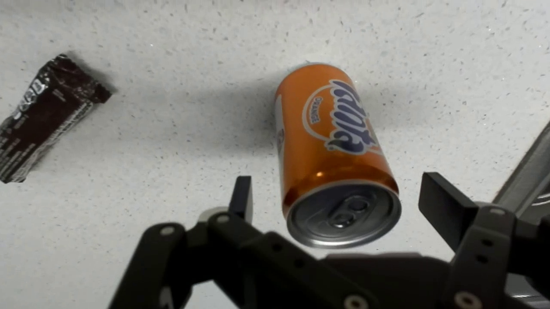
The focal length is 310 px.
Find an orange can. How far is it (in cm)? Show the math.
Pixel: (331, 124)
Endpoints: (278, 159), (382, 152)
Span in the image = sqrt((382 - 278)^2 + (159 - 152)^2) = 104 px
Actual span: about 5.3 cm
Depth = focal length * actual span / span in the image = 310 * 5.3 / 104 = 15.8 cm
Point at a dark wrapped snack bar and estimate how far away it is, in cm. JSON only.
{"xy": [47, 112], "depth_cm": 19.3}
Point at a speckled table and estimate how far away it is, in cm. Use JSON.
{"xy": [181, 38], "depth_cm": 19.1}
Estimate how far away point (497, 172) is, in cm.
29.0
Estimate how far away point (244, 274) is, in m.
0.095
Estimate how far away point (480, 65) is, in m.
0.214
